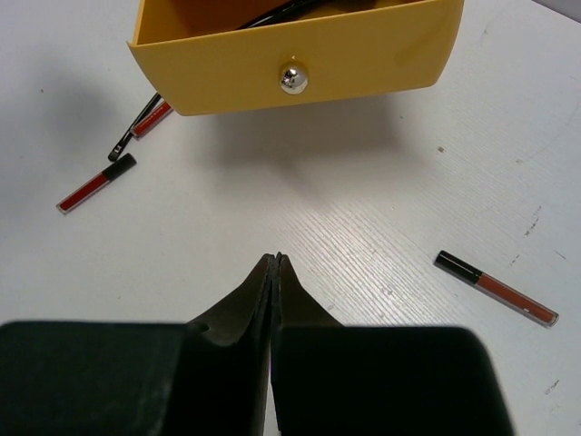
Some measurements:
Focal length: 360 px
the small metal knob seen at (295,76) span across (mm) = 19
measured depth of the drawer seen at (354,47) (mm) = 242
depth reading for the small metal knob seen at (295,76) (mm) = 251
